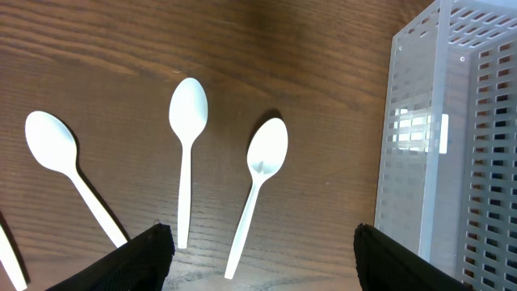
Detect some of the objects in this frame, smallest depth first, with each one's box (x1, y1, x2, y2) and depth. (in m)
- white plastic spoon: [25, 111, 127, 248]; 0.245 m
- white plastic spoon: [169, 78, 208, 248]; 0.259 m
- white plastic spoon: [225, 118, 288, 279]; 0.265 m
- gray plastic basket: [375, 0, 517, 290]; 0.301 m

